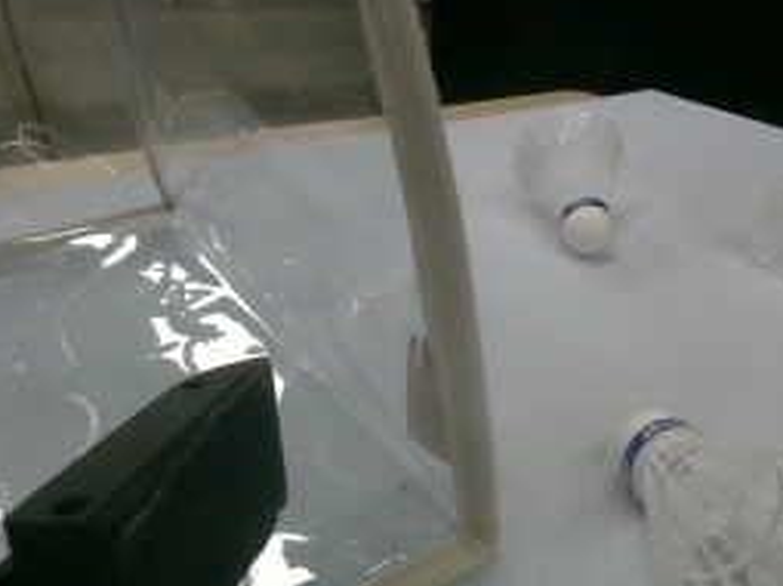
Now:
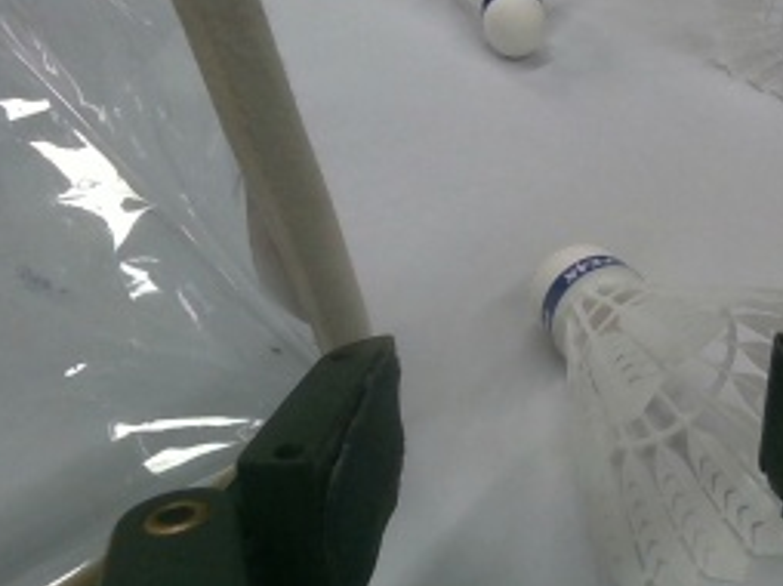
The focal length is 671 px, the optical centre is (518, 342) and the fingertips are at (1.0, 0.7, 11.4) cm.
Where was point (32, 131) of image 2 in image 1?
[212, 308]
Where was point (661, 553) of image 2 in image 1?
out of view
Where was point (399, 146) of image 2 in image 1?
[496, 326]
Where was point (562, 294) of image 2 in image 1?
[640, 448]
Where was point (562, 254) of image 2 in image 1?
[638, 416]
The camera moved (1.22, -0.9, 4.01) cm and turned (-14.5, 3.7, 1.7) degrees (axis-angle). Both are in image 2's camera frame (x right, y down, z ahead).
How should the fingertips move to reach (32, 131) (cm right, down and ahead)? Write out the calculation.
Same point in image 1: (212, 308)
Lens distortion: small
Corrected for the turn = (212, 308) rotated by (14.5, -3.7, -1.7) degrees = (139, 138)
Parallax in x = 139 - 32 = 107 px
Pixels from centre = 139 - 518 = -379 px
Depth = (focal length · move right - pixels from centre · move ahead) / parallax = (671 · 1.22 - (-379) · 4.01) / 107 = (818.62 - (-1519.79)) / 107 = 2338.41 / 107 = 21.9 cm
Right of the camera ≈ -16.1 cm
Down from the camera ≈ -7.0 cm
Offset = (right, down, depth) - fingertips = (-16.1, -7.0, 21.9) - (1.0, 0.7, 11.4) = (-17.1, -7.7, 10.5) cm
Is that point where the fingertips would close? no
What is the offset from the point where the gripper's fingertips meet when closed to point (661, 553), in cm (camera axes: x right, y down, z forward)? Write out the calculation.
Same point in image 1: out of view, so can't triangulate
Depth ≈ 13.8 cm
Right of the camera = (x - centre x) · depth / focal length = (661 - 518) · 13.8 / 671 = 2.9 cm
Down from the camera = (y - centre y) · depth / focal length = (553 - 342) · 13.8 / 671 = 4.3 cm
Offset = (right, down, depth) - fingertips = (2.9, 4.3, 13.8) - (1.0, 0.7, 11.4) = (1.9, 3.6, 2.4) cm
Is that point where the fingertips would close? no
